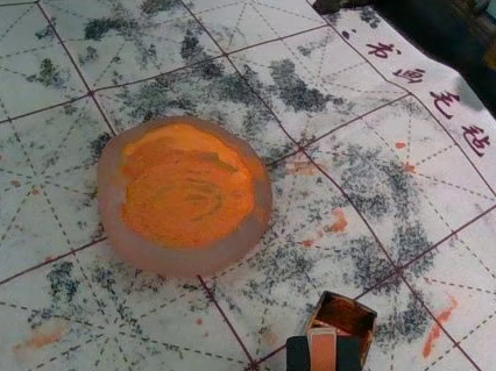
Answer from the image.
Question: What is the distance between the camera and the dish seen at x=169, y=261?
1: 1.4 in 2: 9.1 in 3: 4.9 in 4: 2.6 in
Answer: 2

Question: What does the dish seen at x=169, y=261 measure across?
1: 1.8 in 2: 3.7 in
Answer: 2

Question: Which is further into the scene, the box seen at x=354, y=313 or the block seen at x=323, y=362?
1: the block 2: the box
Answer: 2

